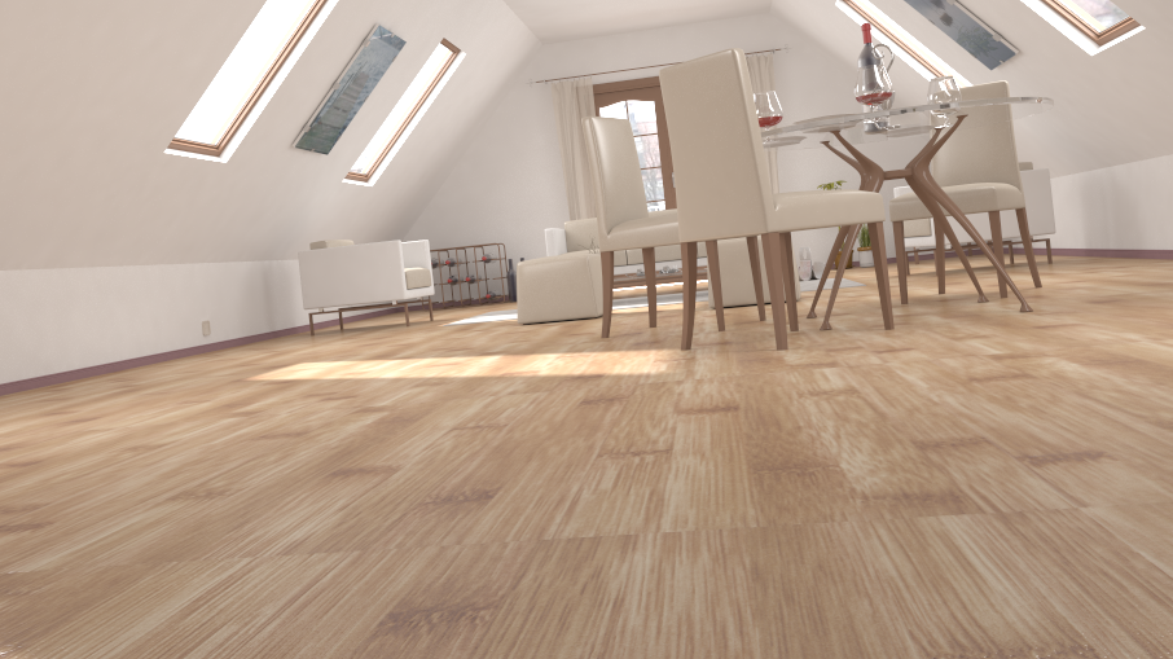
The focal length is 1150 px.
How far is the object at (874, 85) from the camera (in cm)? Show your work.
Endpoints: (873, 65), (873, 111)
Actual size ~ 17.2 cm
Size in the image = 111 - 65 = 46 px
Depth = focal length * actual size / size in the image = 1150 * 17.2 / 46 = 430.0 cm
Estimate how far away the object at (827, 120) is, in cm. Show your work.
Endpoints: (794, 122), (857, 120)
Actual size ~ 23.8 cm
Size in the image = sqrt((857 - 794)**2 + (122 - 120)**2) = 63 px
Depth = focal length * actual size / size in the image = 1150 * 23.8 / 63 = 434.4 cm
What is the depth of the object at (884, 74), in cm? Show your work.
Endpoints: (885, 44), (878, 110)
Actual size ~ 26.6 cm
Size in the image = sqrt((885 - 878)**2 + (110 - 44)**2) = 66 px
Depth = focal length * actual size / size in the image = 1150 * 26.6 / 66 = 463.5 cm
